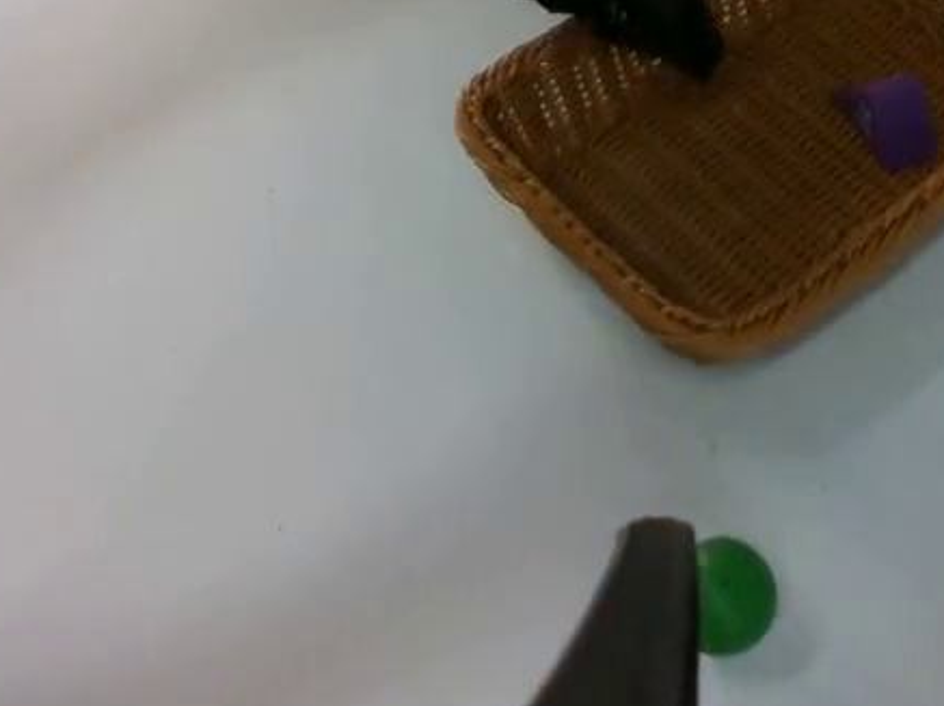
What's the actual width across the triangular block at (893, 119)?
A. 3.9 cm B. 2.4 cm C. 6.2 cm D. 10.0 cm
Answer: A
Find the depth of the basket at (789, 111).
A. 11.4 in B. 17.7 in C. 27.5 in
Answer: C
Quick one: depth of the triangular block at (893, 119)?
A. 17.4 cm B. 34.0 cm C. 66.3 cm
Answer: C
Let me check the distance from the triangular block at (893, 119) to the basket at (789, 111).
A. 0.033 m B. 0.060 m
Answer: B
